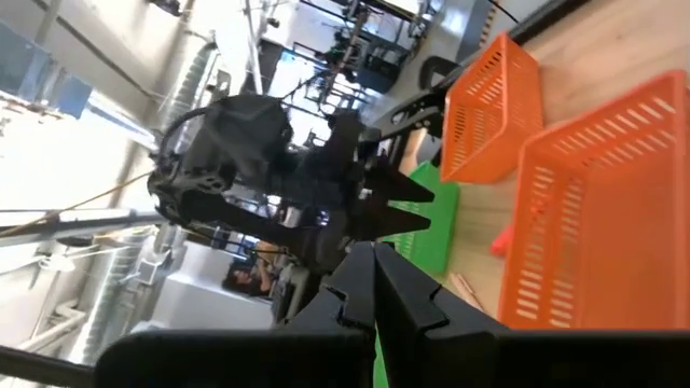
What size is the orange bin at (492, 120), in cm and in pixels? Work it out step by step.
Physical size ≈ 16.3 cm
Opposite edges: (489, 181), (498, 37)
Apparent size = sqrt((498 - 489)^2 + (181 - 37)^2) = 144 px
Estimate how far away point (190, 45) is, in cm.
387.0
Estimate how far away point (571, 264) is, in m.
0.25
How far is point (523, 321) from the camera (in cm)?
23.1
